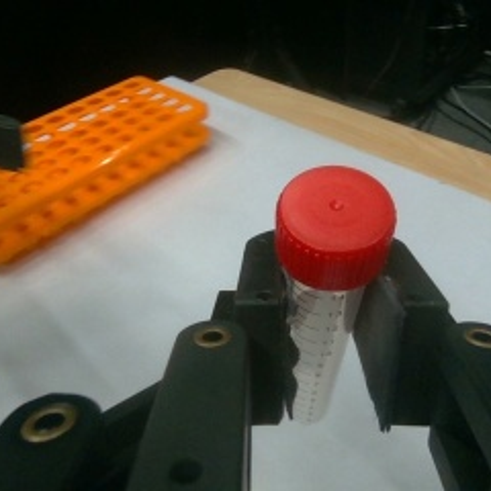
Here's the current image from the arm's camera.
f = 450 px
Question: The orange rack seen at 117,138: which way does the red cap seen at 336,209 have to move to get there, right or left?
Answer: Left.

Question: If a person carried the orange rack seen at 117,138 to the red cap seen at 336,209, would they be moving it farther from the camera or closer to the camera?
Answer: Closer.

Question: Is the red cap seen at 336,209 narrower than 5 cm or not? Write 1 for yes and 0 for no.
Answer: 1

